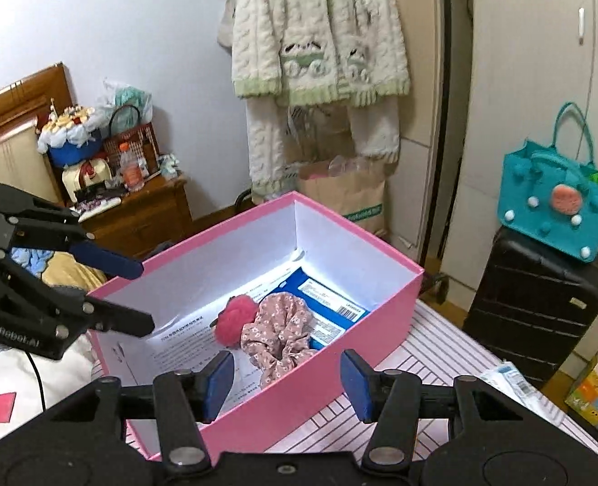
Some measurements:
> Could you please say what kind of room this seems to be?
It appears to be a lived-in bedroom, with clothes hanging up and furniture around the walls.
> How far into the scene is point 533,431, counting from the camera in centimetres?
Somewhere near 5.1 centimetres.
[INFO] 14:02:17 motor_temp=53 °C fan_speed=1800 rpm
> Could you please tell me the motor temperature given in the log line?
The log line gives a motor temperature of 53 °C.
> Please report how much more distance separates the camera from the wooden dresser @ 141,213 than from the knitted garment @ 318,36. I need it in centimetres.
Around 25.5 centimetres, I think.
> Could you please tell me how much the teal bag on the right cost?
I'm sorry, but the photo doesn't show what the bag cost, so I can't tell.
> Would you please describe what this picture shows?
Black robot grippers are around an open pink box holding a scrunchie, a reddish-pink soft item and a blue and white packet, with hanging clothes, a wooden cabinet, a black suitcase and a teal bag in the background.
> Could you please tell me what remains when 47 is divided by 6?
The remainder is 5, since 6 times 7 is 42.
